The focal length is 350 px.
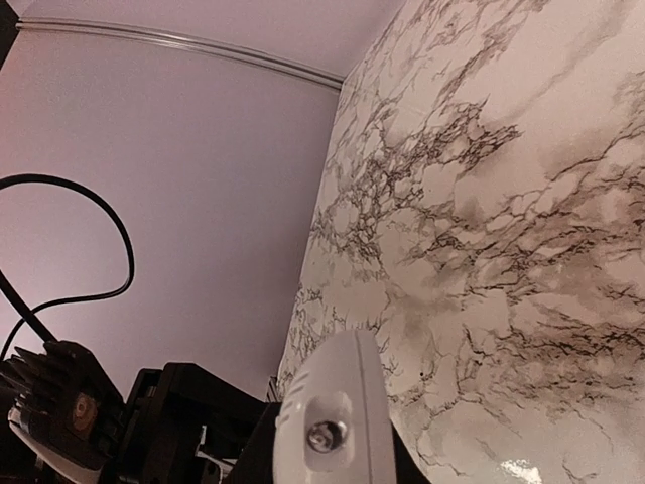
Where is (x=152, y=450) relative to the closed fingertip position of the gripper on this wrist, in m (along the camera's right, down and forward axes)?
(-0.075, 0.044, 0.031)

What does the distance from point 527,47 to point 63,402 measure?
315mm

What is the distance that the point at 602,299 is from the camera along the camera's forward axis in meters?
0.118

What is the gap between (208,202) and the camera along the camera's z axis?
733 millimetres

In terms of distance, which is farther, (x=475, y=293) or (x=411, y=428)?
(x=411, y=428)

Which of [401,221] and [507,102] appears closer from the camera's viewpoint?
[507,102]

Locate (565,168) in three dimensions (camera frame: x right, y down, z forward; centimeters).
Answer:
(13.8, -3.9, 15.3)

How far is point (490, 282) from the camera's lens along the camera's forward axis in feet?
0.651

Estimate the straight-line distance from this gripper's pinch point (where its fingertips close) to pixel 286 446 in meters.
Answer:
0.048

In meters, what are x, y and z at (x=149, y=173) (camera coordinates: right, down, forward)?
(-0.367, -0.146, 0.705)

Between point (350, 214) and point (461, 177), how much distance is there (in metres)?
0.250

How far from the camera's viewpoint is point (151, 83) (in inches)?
28.18

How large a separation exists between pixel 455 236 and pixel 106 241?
70.9 centimetres

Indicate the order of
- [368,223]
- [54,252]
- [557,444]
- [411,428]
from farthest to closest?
[54,252] → [368,223] → [411,428] → [557,444]

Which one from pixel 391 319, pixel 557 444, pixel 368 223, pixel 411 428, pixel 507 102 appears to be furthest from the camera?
pixel 368 223

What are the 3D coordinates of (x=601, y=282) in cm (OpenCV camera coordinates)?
(13.2, 2.0, 12.1)

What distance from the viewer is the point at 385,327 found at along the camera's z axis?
1.043 feet

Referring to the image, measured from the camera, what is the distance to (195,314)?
28.15 inches

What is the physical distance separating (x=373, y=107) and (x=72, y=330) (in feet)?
2.522

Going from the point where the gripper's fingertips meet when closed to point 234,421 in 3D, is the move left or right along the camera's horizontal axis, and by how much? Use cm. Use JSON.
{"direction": "left", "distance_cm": 4.4}

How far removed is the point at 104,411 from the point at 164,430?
0.038 m

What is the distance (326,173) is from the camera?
2.303 ft

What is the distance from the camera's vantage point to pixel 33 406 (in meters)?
0.068

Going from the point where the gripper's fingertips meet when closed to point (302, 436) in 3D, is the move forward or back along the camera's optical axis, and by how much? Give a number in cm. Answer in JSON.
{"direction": "back", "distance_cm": 4.5}

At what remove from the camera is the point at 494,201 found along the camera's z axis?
0.688ft

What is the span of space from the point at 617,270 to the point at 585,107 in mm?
92

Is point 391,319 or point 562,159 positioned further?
point 391,319
